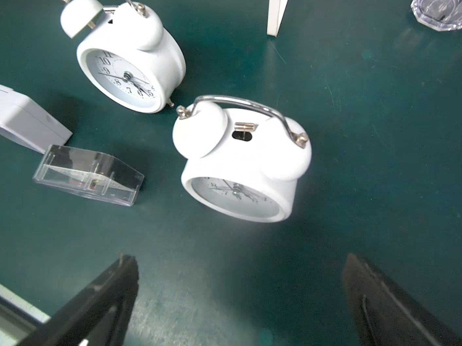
Input: Determine the physical width of the round white twin-bell alarm clock near x=246, y=149. Reply in plain English.
Output: 7.9 cm
